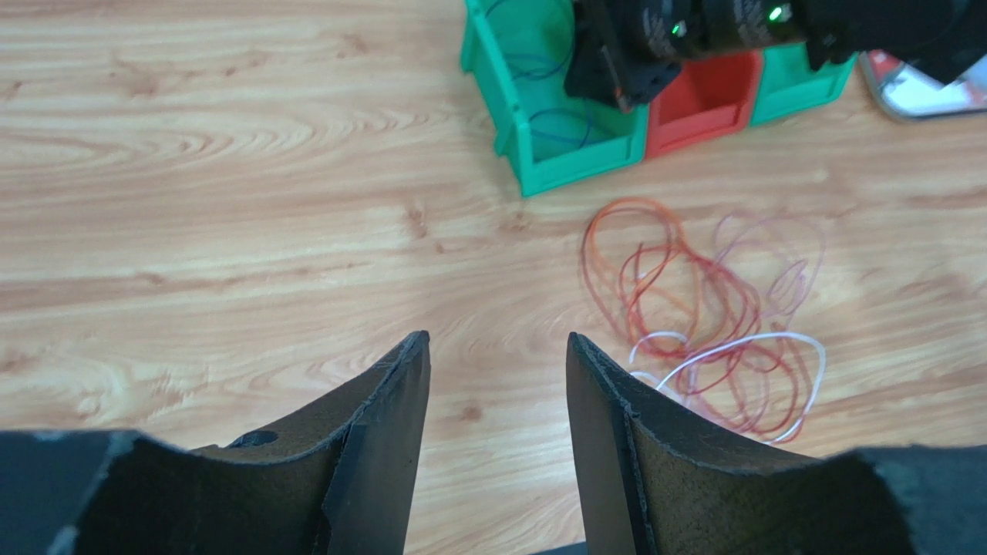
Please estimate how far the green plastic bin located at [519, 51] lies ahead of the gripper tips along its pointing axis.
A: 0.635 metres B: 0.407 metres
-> B
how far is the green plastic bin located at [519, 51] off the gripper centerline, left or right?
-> 0.015 metres to the right
